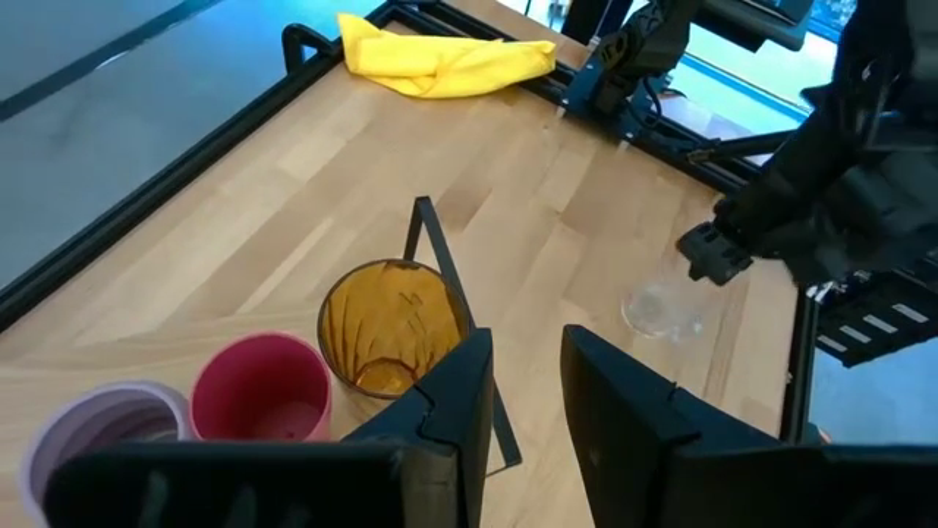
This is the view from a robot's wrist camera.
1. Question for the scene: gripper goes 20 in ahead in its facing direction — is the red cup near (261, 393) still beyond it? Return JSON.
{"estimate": false}
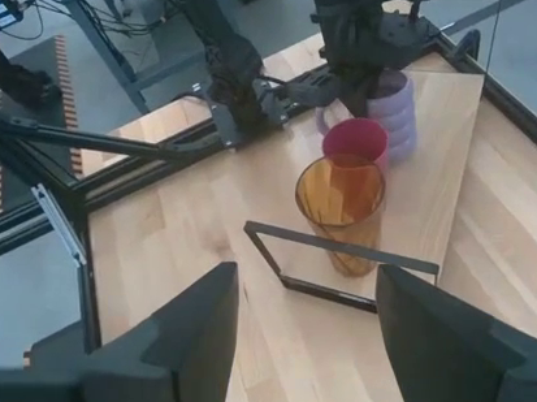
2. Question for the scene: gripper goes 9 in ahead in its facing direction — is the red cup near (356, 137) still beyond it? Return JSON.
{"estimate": true}
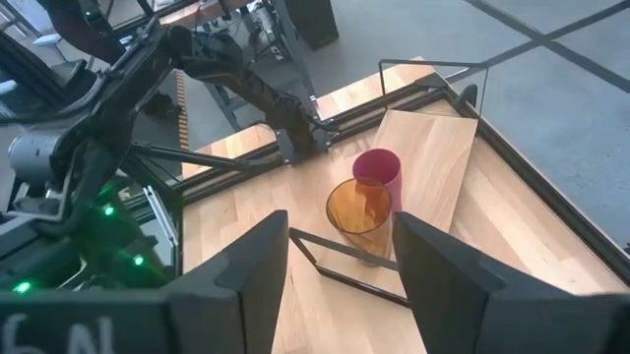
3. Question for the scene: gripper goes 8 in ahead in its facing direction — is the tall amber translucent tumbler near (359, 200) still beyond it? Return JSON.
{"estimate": true}
